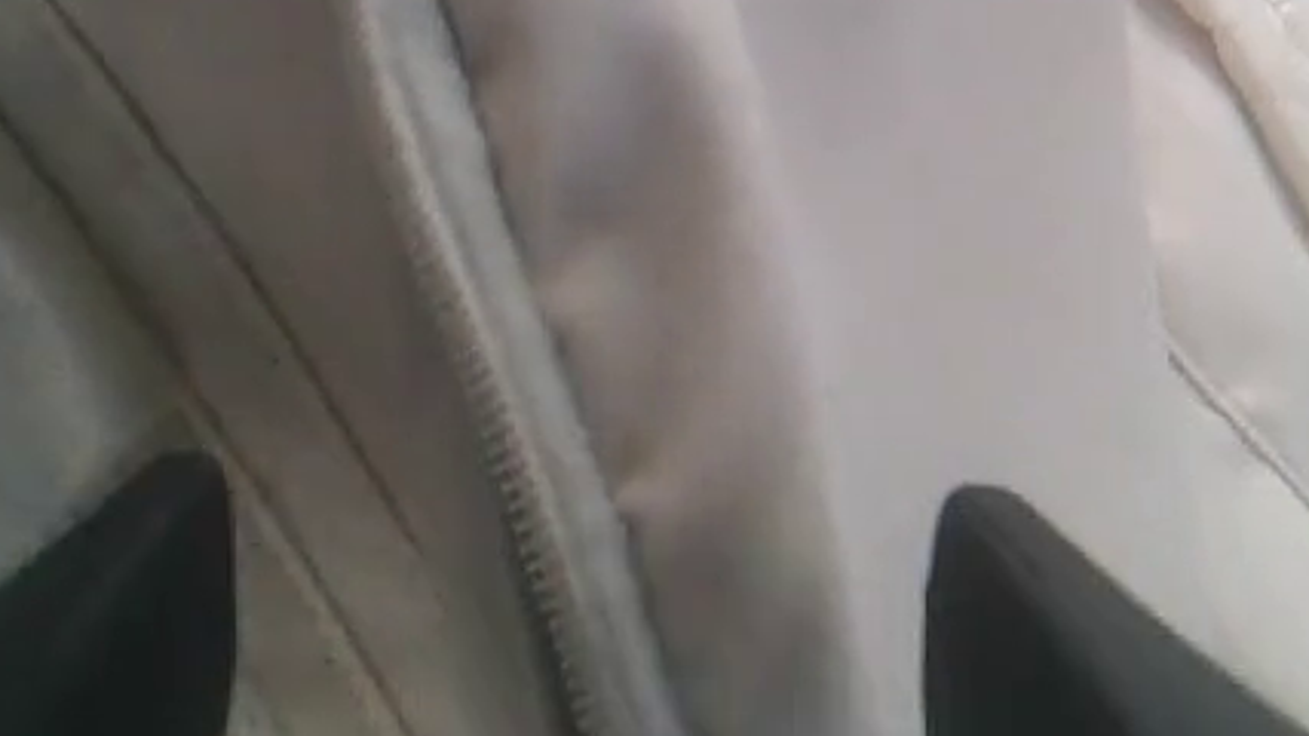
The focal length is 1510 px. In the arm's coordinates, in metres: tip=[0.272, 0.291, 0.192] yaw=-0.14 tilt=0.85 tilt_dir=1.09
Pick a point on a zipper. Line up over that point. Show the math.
Zipper: pixel (473, 338)
Spot straight below the gripper: (584, 588)
Offset right in the image ~ -0.011 m
Offset up in the image ~ 0.019 m
Image right, in the arm's axes = (cos(yaw), sin(yaw)) = (cos(-0.14), sin(-0.14)) = (0.990, -0.140)
Image up, in the arm's axes = (-sin(yaw), cos(yaw)) = (0.140, 0.990)
Move = offset right * image right + offset up * image up = -0.011 * (0.990, -0.140) + 0.019 * (0.140, 0.990) = (-0.008, 0.020) m
Goal = tip + move = (0.272, 0.291) + (-0.008, 0.020) = (0.264, 0.311) m
Distance to move = sqrt((-0.008)**2 + 0.020**2) = 0.022 m
Lined up before moving (within 0.02 m)? 0.022 >= 0.02, so no
